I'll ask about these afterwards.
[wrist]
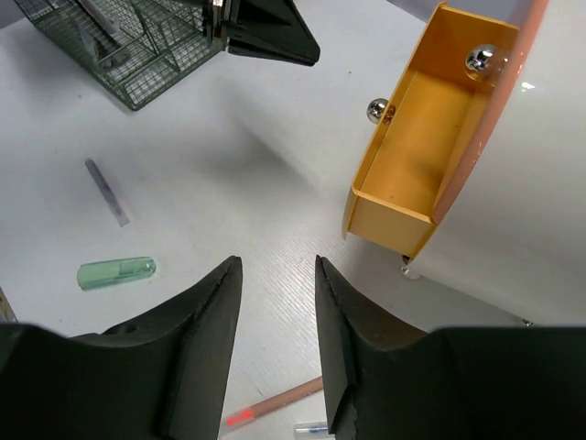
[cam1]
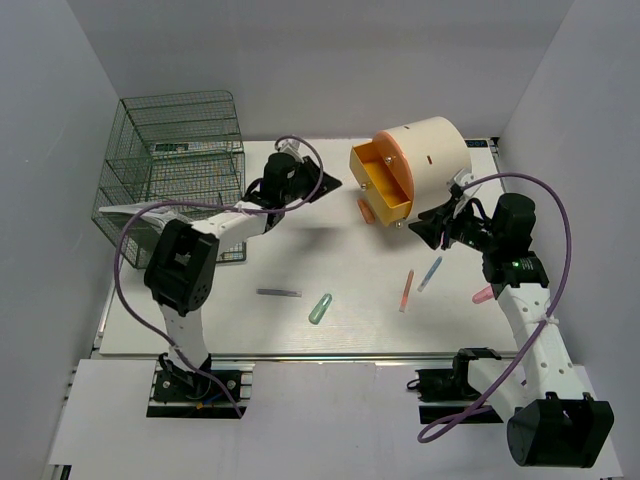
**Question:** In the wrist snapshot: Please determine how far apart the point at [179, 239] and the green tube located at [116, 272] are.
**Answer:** around 0.078 meters

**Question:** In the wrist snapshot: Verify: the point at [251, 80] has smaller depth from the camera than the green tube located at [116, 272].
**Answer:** no

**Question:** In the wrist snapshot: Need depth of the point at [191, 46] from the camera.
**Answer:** around 0.574 meters

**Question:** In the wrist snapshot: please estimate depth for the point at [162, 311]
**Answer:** around 0.089 meters

